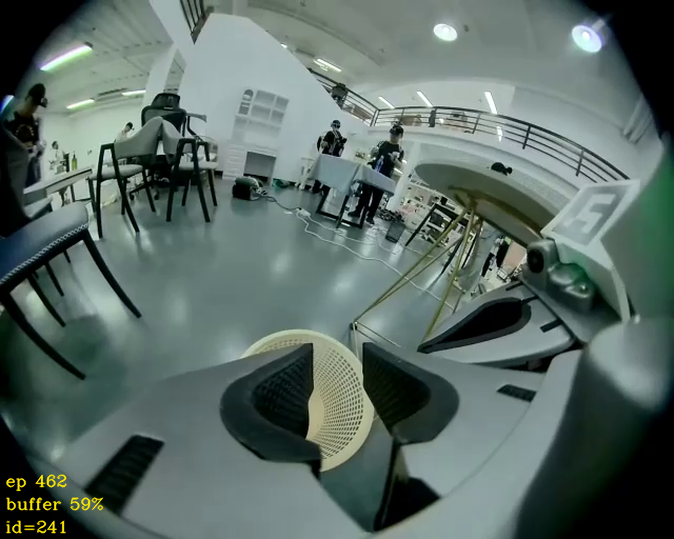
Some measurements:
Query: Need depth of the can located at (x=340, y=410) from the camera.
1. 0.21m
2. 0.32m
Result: 2. 0.32m
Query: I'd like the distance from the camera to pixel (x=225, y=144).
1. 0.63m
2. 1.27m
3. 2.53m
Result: 3. 2.53m
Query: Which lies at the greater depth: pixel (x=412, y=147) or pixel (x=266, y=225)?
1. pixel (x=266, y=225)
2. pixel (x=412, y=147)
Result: 2. pixel (x=412, y=147)
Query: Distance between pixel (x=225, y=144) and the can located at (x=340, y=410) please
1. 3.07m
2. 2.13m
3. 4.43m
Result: 3. 4.43m
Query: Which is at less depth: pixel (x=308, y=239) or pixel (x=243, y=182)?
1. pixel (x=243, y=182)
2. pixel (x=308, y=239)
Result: 2. pixel (x=308, y=239)
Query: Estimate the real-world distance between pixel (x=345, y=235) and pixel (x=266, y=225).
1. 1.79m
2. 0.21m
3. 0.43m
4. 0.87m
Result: 4. 0.87m
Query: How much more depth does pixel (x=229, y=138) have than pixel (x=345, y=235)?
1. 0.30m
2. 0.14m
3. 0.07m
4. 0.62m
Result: 4. 0.62m
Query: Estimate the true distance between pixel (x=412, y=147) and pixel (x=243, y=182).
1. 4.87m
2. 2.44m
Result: 1. 4.87m
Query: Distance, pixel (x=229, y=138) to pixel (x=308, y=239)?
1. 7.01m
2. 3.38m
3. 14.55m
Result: 2. 3.38m
